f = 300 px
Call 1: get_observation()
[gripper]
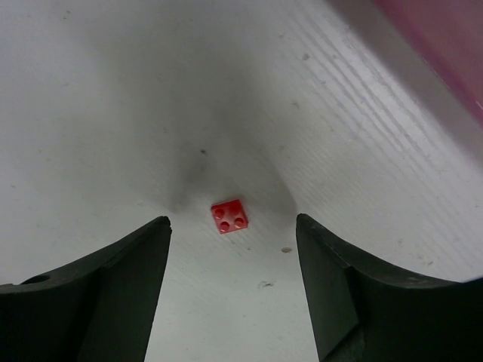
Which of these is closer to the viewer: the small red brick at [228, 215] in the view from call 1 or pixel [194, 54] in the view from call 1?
pixel [194, 54] in the view from call 1

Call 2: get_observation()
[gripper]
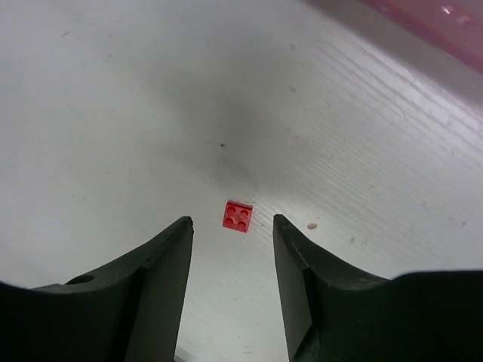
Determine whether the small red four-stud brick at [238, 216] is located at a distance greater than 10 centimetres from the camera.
yes

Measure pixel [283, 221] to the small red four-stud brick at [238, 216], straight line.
5.7 centimetres

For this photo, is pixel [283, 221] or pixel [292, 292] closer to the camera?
pixel [292, 292]

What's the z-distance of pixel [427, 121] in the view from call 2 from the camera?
14.5 centimetres

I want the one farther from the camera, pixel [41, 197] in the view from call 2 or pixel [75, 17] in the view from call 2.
pixel [41, 197] in the view from call 2

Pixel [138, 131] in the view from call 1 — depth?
14.3 centimetres

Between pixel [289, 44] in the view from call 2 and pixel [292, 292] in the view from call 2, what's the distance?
11.6 centimetres

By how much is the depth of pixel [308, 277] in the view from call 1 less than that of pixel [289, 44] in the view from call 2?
2.5 centimetres

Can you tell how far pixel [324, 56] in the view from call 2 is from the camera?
14.5 centimetres

